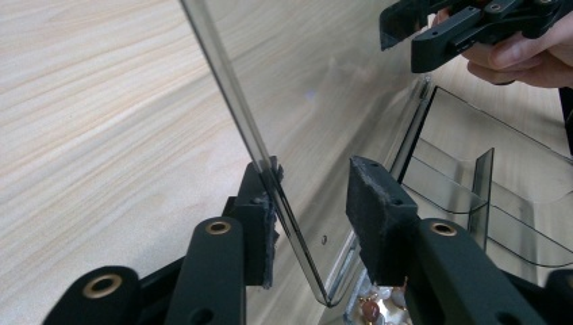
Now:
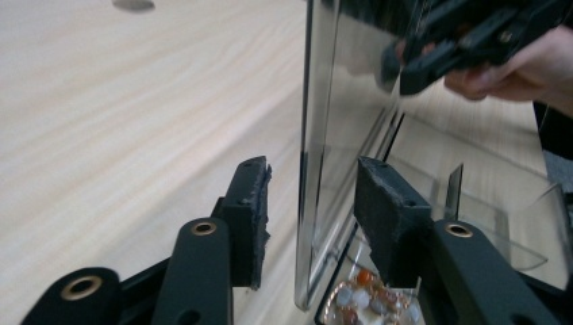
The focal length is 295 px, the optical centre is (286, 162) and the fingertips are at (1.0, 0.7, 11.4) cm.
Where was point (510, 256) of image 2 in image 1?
[535, 252]
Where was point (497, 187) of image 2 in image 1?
[523, 176]
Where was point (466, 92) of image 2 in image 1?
[493, 71]
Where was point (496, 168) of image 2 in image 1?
[524, 156]
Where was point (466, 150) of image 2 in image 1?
[499, 132]
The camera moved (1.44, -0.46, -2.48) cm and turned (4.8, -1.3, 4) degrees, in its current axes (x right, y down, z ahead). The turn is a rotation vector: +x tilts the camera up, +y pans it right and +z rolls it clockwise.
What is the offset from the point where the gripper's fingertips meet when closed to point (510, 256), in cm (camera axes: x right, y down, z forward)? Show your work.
Same point in image 1: (535, 252)
Lens distortion: small
Corrected for the turn = (535, 252) rotated by (-4.8, 1.3, -4) degrees = (561, 263)
Disparity in x = 561 - 510 = 51 px
Pixels from centre = 561 - 286 = 275 px
Depth = (focal length × move right - pixels from centre × move ahead) / disparity = (295 × 1.44 - 275 × (-2.48)) / 51 = (424.8 - (-682)) / 51 = 1106.8 / 51 = 21.7 cm
Right of the camera ≈ 16.7 cm
Down from the camera ≈ 7.0 cm
Offset = (right, down, depth) - fingertips = (16.7, 7.0, 21.7) - (1.0, 0.7, 11.4) = (15.7, 6.3, 10.3) cm
Would closing now pinch that exact spot? no
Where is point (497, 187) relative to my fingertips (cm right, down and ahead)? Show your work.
Same point in image 1: (523, 176)
Lens distortion: small
Corrected for the turn = (523, 176) rotated by (-4.8, 1.3, -4) degrees = (537, 184)
Disparity in x = 537 - 497 = 40 px
Pixels from centre = 537 - 286 = 251 px
Depth = (focal length × move right - pixels from centre × move ahead) / disparity = (295 × 1.44 - 251 × (-2.48)) / 40 = (424.8 - (-622.48)) / 40 = 1047.28 / 40 = 26.2 cm
Right of the camera ≈ 19.0 cm
Down from the camera ≈ 2.2 cm
Offset = (right, down, depth) - fingertips = (19.0, 2.2, 26.2) - (1.0, 0.7, 11.4) = (18.0, 1.5, 14.8) cm
Would closing now pinch that exact spot? no
